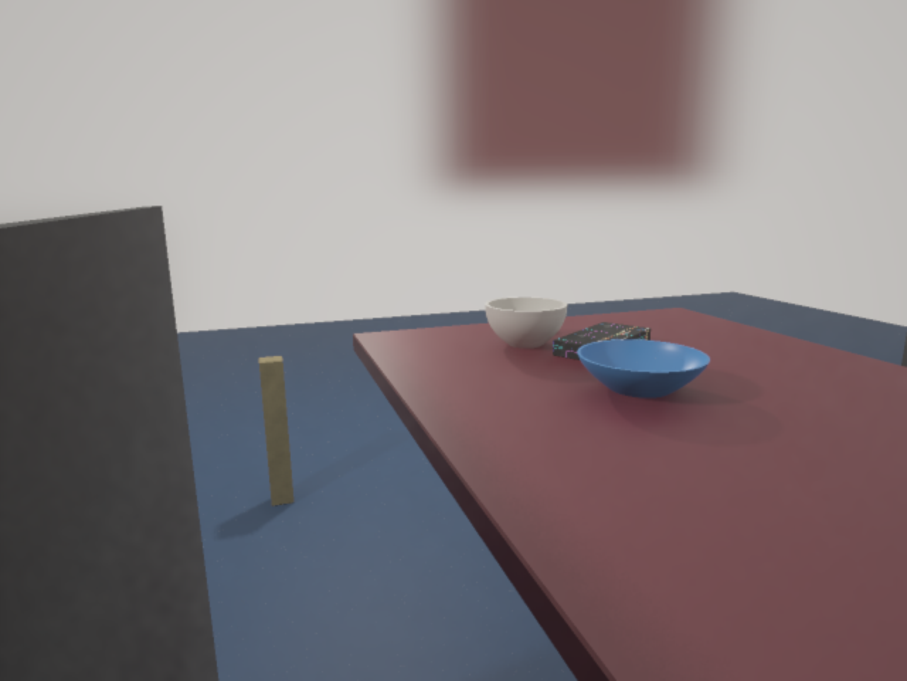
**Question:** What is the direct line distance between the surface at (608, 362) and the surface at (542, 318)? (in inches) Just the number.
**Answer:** 5.4

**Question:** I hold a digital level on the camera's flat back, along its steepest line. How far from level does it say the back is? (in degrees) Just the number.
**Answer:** 76

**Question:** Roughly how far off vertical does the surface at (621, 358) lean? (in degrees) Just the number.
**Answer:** 44

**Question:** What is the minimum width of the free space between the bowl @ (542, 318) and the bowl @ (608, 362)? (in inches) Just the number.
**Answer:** 4.5

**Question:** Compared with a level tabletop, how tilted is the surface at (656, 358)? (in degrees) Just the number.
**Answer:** 48

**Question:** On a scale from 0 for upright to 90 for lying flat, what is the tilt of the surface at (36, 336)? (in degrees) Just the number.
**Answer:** 0

